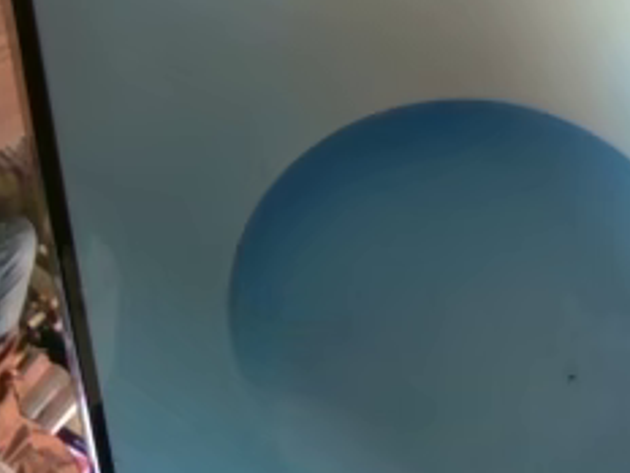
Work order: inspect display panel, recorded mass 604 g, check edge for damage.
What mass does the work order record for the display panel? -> 604 g
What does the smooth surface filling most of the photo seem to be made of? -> It seems to be made of glass or glossy plastic.
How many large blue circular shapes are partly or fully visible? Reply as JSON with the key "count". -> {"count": 1}
Has the surface at 492,316 got more than 20 centimetres of space between it and the camera? Answer yes or no. -> No
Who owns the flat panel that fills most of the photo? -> The photo can't tell us who owns the panel.
